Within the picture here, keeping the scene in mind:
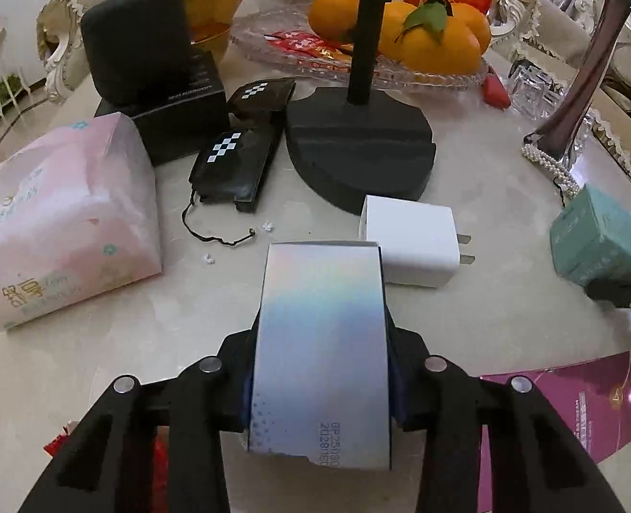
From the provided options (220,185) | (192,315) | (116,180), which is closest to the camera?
(116,180)

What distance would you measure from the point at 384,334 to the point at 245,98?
7.57 inches

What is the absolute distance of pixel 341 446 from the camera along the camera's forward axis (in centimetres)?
6.7

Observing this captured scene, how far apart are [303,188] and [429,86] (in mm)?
138

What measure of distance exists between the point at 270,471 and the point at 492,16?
150.5 cm

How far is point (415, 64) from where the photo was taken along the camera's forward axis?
19.2 cm

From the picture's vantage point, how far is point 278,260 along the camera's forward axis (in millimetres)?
100

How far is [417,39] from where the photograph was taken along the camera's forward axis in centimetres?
17.6

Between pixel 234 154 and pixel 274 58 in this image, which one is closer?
pixel 234 154

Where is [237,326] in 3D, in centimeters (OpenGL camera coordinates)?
(-3.4, -3.1, -12.5)

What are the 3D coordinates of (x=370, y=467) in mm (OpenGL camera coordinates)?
(14, -56, -63)

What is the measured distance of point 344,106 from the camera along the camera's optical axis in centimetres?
18.2

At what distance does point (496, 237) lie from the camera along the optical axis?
0.158 m

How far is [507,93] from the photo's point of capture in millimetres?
261

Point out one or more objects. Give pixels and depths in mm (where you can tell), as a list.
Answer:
- white charger [411,240]: 119 mm
- teal box [605,240]
- marble table [83,360]: 106 mm
- silver holographic box [322,350]: 83 mm
- pink tissue pack [54,226]

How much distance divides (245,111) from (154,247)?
11.5 cm

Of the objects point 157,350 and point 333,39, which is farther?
point 333,39

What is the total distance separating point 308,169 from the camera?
0.159 meters
